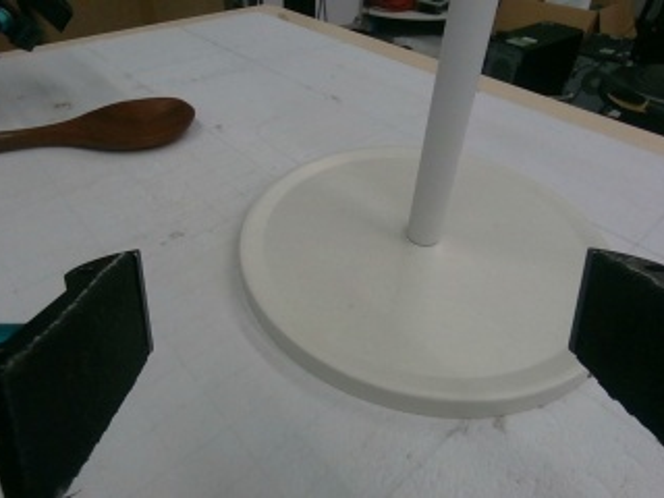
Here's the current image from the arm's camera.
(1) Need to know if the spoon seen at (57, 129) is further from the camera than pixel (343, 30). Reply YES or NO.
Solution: NO
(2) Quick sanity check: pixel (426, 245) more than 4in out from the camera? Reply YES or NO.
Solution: YES
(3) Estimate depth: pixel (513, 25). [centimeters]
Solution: 238.6cm
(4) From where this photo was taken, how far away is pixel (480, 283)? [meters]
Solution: 0.229m
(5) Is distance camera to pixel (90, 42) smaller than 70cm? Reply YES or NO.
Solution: YES
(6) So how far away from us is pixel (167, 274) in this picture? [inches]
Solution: 9.5in
